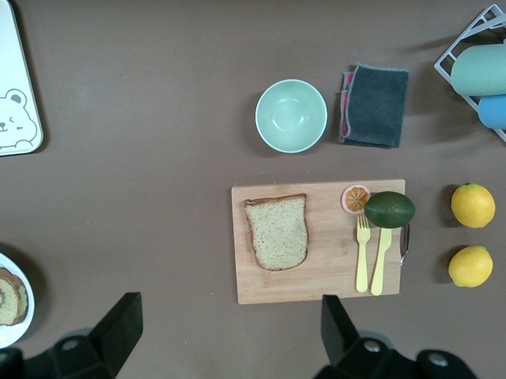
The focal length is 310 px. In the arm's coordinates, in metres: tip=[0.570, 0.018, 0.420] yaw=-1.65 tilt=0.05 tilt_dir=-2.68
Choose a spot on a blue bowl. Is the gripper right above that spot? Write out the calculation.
Blue bowl: pixel (290, 114)
Spot straight below the gripper: (241, 188)
Offset right in the picture: about 0.090 m
Offset up in the picture: about 0.134 m
Picture right, in the arm's axes = (cos(yaw), sin(yaw)) = (cos(-1.65), sin(-1.65)) = (-0.079, -0.997)
Picture up, in the arm's axes = (-sin(yaw), cos(yaw)) = (0.997, -0.079)
Move = offset right * picture right + offset up * picture up = 0.090 * (-0.079, -0.997) + 0.134 * (0.997, -0.079) = (0.126, -0.100) m
Goal = tip + move = (0.570, 0.018) + (0.126, -0.100) = (0.696, -0.082) m
Length of the move = sqrt(0.126^2 + (-0.100)^2) = 0.161 m
Lined up (within 0.02 m)? 0.161 >= 0.02, so no
